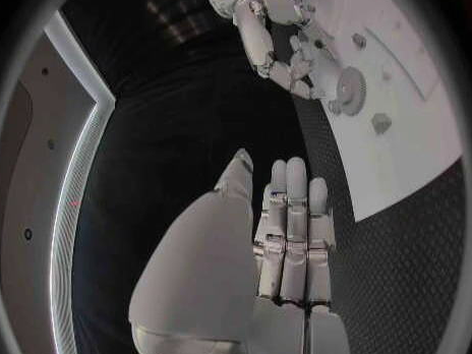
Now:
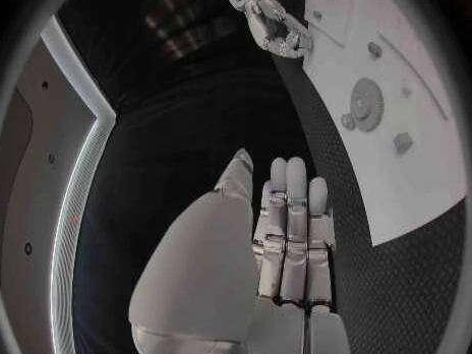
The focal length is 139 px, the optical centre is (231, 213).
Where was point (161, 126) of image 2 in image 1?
[160, 111]
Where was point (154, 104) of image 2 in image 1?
[153, 89]
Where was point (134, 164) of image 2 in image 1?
[133, 148]
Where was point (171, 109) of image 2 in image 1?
[171, 94]
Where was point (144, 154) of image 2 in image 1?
[144, 138]
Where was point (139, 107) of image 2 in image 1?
[139, 92]
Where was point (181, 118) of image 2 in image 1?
[181, 103]
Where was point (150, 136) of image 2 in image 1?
[149, 121]
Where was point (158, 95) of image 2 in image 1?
[157, 80]
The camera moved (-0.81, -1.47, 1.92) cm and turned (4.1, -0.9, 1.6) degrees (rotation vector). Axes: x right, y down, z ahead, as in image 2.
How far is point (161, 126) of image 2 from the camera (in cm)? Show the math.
Match in image 1: (160, 111)
Lens distortion: too large to triangulate
Depth by eye ≈ 93.1 cm
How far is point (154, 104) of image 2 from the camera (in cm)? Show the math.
Match in image 1: (153, 89)
Lens distortion: too large to triangulate
Depth by eye ≈ 107.8 cm
